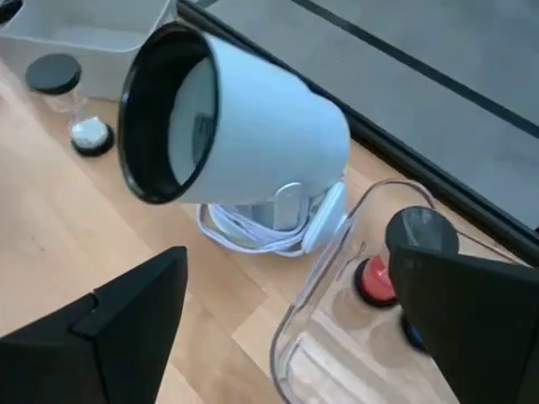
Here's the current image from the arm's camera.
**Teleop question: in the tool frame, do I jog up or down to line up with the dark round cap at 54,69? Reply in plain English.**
For pointing at the dark round cap at 54,69, the required vertical shift in the gripper's own frame is up.

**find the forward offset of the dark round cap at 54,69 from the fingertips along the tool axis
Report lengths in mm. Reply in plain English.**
The approach-axis offset between the TCP and the dark round cap at 54,69 is 248 mm.

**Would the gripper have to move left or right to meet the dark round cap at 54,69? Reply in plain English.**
Aligning the TCP with the dark round cap at 54,69 requires a shift to the left.

